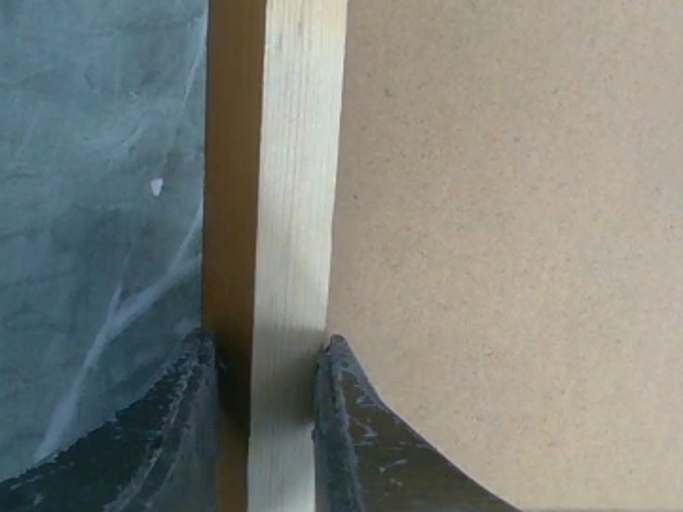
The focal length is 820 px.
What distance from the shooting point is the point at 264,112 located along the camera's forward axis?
12.5 cm

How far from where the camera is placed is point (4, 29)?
120mm

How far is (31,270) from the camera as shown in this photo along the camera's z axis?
0.432 ft

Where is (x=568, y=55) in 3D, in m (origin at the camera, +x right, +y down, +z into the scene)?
(0.047, -0.042, 0.172)

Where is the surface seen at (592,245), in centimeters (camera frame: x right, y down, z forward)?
(5.8, -0.2, 19.3)

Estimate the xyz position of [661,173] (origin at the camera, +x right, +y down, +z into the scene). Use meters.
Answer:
(0.077, -0.020, 0.200)

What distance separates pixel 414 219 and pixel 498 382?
1.96 inches

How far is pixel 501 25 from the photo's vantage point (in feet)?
0.523

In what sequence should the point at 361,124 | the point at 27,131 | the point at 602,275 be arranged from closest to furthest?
the point at 27,131
the point at 361,124
the point at 602,275

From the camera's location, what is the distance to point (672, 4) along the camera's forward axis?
185 millimetres

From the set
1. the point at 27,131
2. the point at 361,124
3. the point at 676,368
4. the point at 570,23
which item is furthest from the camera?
the point at 676,368

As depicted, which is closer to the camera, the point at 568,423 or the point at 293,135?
the point at 293,135

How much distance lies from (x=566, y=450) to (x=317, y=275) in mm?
104

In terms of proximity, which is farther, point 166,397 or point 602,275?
point 602,275

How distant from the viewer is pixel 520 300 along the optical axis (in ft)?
0.604

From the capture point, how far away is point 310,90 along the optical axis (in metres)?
0.129

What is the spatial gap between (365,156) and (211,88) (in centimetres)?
3.1

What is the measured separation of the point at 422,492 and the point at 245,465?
0.068 meters

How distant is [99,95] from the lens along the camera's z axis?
5.13 inches

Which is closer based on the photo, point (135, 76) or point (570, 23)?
point (135, 76)

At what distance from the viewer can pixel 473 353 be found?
180 millimetres

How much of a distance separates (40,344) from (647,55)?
142 mm

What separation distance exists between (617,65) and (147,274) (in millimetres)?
111
